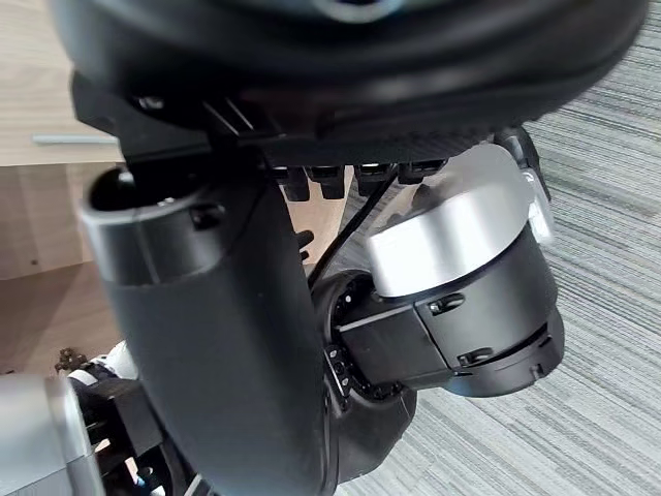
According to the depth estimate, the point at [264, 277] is 5.5 cm from the camera.
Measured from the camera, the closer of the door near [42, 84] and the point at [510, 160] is the point at [510, 160].
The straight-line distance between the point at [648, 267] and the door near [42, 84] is 96.6 cm.
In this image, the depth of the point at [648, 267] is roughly 58.0 cm.
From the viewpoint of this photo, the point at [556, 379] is 72.6 cm away.
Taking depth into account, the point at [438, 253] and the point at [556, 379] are 80.6 cm apart.
